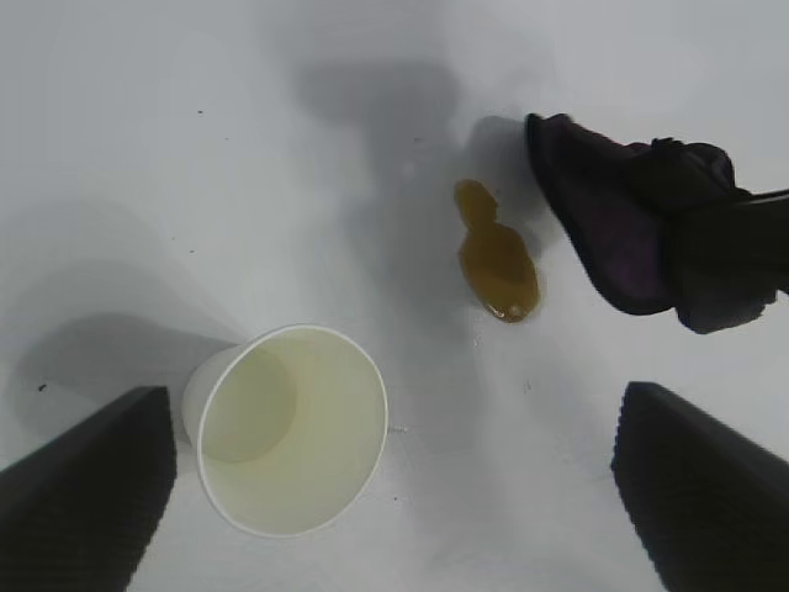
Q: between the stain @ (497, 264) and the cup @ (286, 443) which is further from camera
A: the stain
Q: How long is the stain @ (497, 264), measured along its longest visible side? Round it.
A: 0.09m
